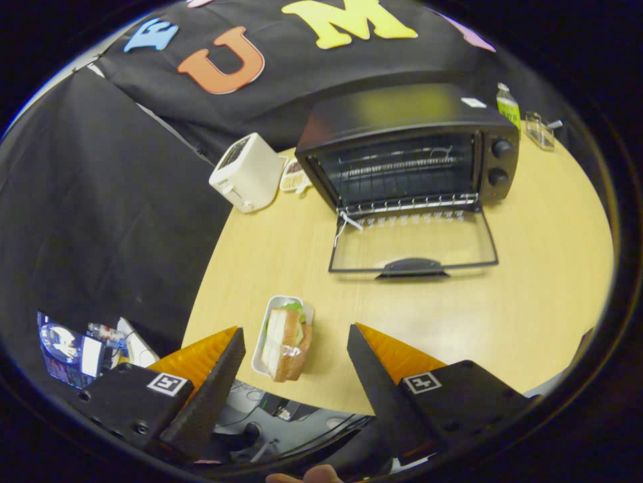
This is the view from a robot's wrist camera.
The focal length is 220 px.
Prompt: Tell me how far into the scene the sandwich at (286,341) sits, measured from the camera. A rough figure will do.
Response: 9 inches from the camera.

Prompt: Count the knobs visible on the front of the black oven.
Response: Two knobs

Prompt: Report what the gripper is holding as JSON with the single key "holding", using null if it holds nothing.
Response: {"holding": null}

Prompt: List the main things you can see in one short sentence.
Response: There is a black toaster oven, a white toaster, a sandwich in a white tray and a green bottle on a table, with colourful letters behind.

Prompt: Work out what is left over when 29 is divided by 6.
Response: 5

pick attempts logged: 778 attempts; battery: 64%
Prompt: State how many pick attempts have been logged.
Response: The log shows 778 pick attempts.

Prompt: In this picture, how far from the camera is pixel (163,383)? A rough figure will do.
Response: The camera is 2 inches from pixel (163,383).

